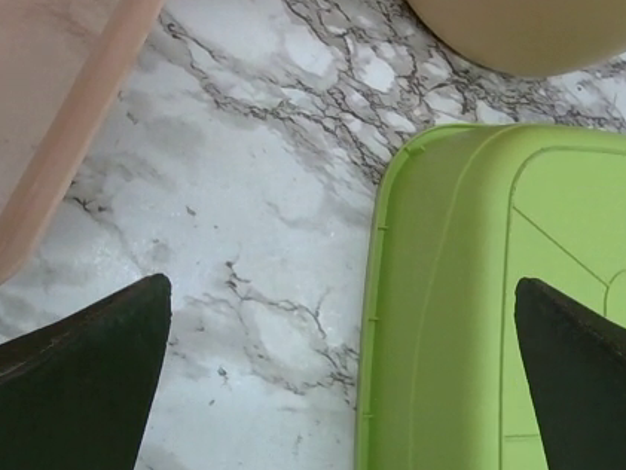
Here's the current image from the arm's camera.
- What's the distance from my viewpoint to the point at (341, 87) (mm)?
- 339 mm
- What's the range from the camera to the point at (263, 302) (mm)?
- 306 mm
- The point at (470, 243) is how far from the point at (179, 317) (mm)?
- 145 mm
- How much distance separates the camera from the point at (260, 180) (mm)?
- 315 mm
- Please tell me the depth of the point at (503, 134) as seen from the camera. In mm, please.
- 287 mm
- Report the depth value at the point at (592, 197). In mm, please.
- 290 mm
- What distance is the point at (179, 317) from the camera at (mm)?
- 292 mm
